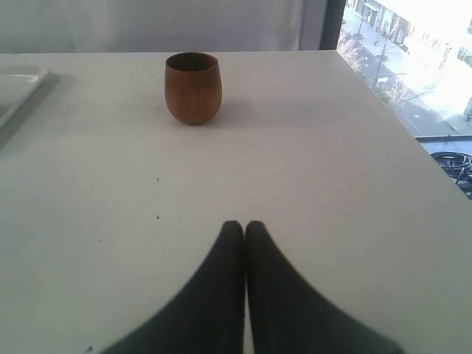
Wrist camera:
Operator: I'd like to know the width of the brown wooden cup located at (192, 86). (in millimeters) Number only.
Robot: 74
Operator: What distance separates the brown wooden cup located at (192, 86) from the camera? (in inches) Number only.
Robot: 17.5
